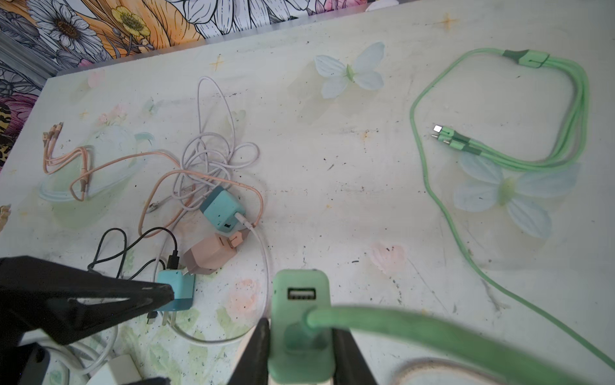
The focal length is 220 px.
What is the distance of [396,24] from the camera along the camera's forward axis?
34.6 cm

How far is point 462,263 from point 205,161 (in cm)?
35.0

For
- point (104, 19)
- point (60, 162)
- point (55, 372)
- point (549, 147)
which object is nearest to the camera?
point (549, 147)

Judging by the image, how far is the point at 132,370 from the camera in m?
0.250

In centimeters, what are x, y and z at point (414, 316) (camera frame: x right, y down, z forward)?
(3.1, 3.4, 6.3)

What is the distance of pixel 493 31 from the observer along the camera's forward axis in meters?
0.303

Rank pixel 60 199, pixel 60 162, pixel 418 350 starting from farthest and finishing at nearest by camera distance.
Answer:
pixel 60 162
pixel 60 199
pixel 418 350

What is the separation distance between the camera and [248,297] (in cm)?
25.7

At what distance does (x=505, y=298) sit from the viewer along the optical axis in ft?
0.669

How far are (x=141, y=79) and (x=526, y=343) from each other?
69.6cm

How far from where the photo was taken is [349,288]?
23.6 centimetres

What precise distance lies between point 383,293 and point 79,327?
0.249 meters

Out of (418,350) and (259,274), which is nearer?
(418,350)

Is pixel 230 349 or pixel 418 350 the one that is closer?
pixel 418 350

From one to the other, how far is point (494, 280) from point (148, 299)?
11.66 inches

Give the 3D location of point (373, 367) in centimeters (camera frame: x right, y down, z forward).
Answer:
(6.4, 16.1, 20.7)

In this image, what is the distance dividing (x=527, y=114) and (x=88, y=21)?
2.587ft

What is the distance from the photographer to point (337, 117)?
314 mm

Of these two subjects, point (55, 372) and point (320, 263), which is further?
point (55, 372)

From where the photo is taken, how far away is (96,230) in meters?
0.351

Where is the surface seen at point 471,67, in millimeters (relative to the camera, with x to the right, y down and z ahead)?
(209, -148, 293)

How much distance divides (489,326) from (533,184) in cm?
14.2

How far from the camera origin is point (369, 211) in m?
0.259
